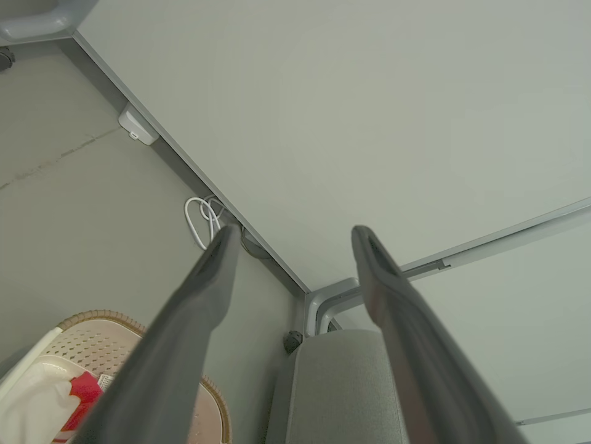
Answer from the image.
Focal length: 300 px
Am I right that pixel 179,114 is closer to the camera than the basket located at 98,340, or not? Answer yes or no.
No
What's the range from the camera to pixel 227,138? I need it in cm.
About 71.6 cm from the camera.
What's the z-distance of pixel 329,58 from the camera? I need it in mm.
Close to 585 mm.
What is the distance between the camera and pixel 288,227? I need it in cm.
85.6 cm or so.
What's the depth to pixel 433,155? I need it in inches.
Maybe 26.6 in.
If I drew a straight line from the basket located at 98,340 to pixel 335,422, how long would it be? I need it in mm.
Estimated: 423 mm.
